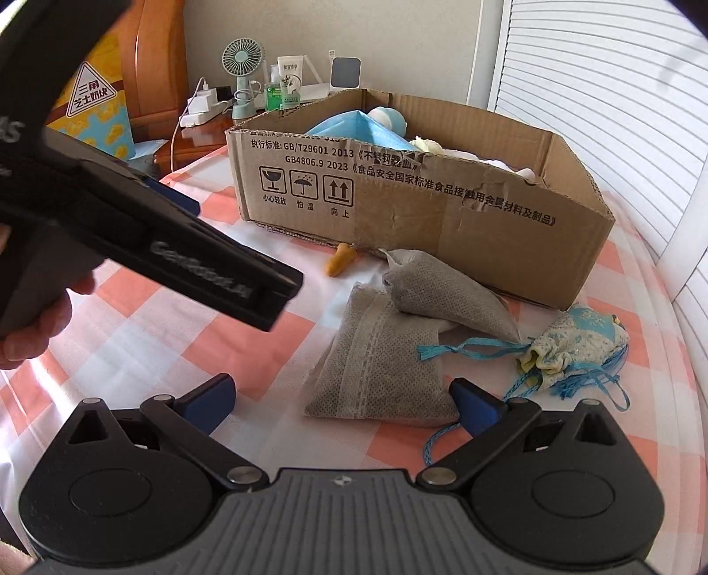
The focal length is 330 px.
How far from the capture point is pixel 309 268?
0.209 metres

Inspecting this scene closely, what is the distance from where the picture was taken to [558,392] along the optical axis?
5.69 inches

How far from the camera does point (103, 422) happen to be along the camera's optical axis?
0.069 m

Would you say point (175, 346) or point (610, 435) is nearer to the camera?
point (610, 435)

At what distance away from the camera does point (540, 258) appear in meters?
0.164

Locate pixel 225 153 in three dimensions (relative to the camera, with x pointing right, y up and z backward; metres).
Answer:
(-0.145, 0.180, -0.348)

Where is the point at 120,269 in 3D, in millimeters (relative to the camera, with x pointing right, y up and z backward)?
(-171, 25, -207)

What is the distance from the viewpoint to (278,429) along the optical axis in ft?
0.440

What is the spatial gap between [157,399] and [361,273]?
142mm

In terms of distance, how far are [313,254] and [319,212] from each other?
0.029 meters

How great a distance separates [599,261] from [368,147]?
0.227 metres

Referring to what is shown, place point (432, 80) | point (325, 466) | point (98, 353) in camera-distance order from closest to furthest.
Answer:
1. point (325, 466)
2. point (98, 353)
3. point (432, 80)

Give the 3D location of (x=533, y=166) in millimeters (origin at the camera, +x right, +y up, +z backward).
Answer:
(224, 162, -324)

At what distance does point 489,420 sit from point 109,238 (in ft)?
0.434

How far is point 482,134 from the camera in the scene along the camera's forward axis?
0.328 m

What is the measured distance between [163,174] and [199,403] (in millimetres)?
627

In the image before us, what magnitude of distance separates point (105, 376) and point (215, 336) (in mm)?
71

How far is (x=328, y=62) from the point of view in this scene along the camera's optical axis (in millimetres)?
731

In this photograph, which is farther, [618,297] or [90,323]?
[618,297]

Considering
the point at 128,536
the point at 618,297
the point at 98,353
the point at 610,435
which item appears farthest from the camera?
the point at 618,297

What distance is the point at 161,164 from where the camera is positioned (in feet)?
1.783

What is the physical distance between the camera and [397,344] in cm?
14.4

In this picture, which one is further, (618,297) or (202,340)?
(618,297)
